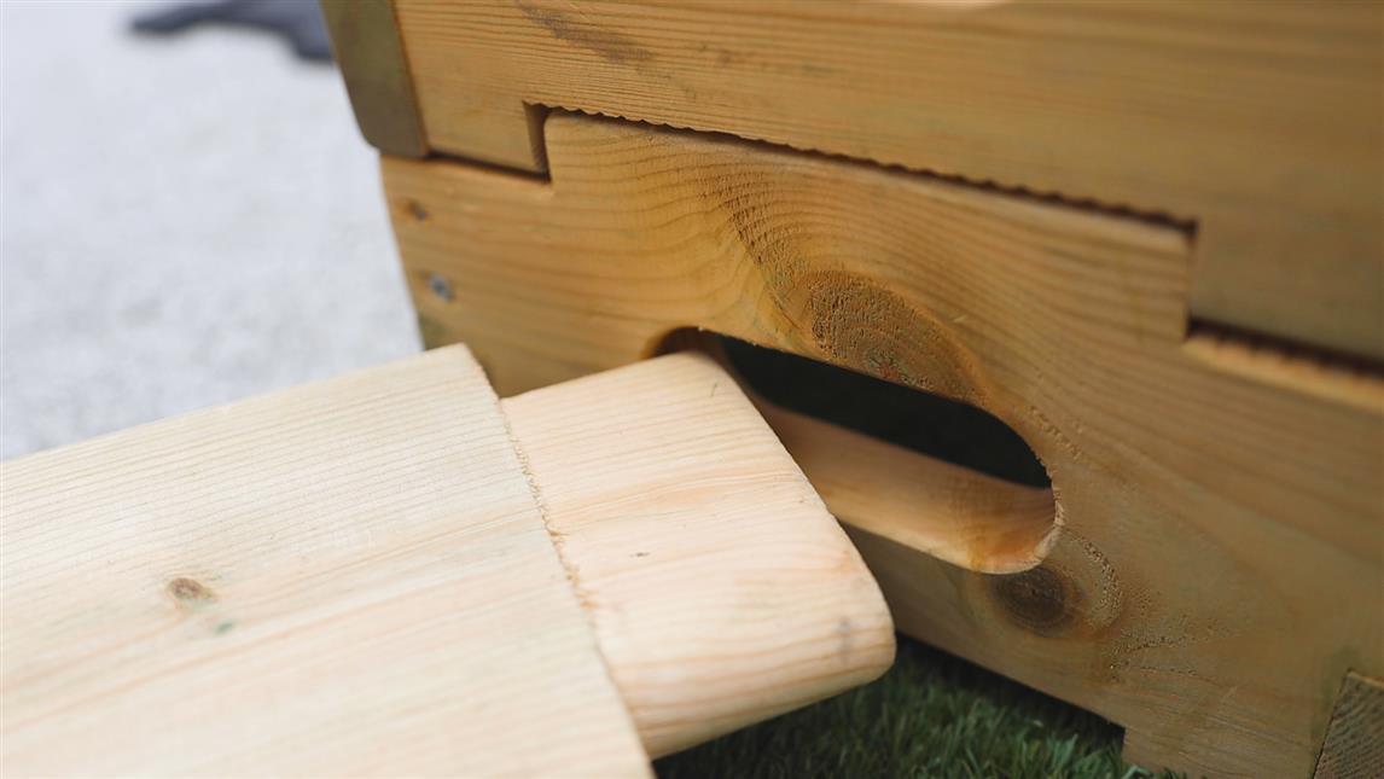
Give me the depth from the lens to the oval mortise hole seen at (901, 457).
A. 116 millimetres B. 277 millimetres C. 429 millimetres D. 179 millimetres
C. 429 millimetres
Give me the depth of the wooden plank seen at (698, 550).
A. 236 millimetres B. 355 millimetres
B. 355 millimetres
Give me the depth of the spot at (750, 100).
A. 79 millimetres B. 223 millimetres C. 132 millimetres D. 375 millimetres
D. 375 millimetres
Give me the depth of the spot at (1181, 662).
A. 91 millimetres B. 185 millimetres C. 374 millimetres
C. 374 millimetres
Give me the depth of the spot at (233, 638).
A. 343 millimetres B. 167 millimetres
A. 343 millimetres
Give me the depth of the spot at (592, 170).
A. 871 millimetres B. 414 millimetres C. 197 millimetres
B. 414 millimetres
